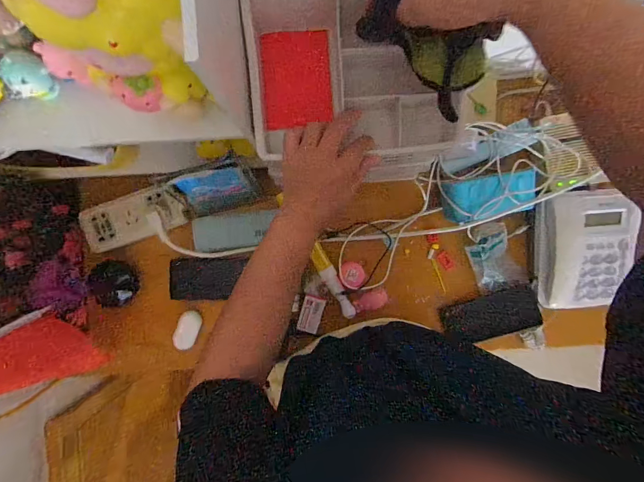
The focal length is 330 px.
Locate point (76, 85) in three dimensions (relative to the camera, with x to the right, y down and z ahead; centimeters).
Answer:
(-29.1, -18.4, 39.3)

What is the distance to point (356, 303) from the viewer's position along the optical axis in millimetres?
597

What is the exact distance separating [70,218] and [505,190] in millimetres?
736

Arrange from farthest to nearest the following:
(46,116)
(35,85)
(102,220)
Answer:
(102,220) → (46,116) → (35,85)

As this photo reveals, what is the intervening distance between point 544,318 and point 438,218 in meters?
0.259

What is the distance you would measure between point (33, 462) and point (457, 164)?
2.949 feet

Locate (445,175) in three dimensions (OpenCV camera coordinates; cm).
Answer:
(21.1, -11.2, 56.1)

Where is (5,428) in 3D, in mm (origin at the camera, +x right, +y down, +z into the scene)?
(-504, 299, 530)

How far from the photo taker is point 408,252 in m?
0.614

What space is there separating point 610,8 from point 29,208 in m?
0.716

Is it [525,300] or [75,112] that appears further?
[525,300]

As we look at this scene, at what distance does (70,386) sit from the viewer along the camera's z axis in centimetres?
65.1

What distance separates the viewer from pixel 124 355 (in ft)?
2.502

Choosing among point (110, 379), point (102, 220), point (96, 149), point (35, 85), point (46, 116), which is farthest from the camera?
point (110, 379)

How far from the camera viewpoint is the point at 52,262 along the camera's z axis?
0.539 metres

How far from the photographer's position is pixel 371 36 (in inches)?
12.34

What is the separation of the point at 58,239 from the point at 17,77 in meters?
0.310

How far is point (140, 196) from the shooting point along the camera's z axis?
1.894 ft

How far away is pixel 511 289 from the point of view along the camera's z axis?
60.6 cm

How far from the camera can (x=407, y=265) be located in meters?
0.616

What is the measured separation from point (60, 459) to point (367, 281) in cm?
66.6

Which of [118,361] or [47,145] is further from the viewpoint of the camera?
[118,361]
